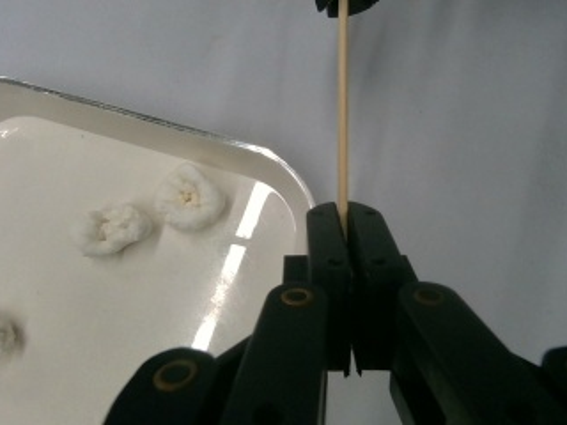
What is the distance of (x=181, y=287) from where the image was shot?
0.468 feet

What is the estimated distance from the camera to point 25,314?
0.148 metres

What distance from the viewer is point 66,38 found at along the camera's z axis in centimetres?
16.1

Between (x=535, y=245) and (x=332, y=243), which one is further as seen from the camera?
(x=535, y=245)

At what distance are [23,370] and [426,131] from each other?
174mm

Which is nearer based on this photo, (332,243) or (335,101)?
(332,243)

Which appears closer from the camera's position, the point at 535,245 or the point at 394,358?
the point at 394,358

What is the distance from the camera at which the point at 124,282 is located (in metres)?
0.145

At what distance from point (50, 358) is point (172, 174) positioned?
83mm

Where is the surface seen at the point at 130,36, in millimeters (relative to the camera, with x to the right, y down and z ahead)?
(-62, -71, 158)

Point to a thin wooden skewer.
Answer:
(342,115)

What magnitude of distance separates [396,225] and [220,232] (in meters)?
0.064

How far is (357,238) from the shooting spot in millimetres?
88

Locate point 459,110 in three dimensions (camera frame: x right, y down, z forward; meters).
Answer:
(0.065, -0.038, 0.139)

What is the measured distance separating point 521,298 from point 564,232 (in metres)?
0.028

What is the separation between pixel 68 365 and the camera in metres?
0.145

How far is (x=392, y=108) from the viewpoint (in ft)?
0.467

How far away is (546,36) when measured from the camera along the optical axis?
13.8cm
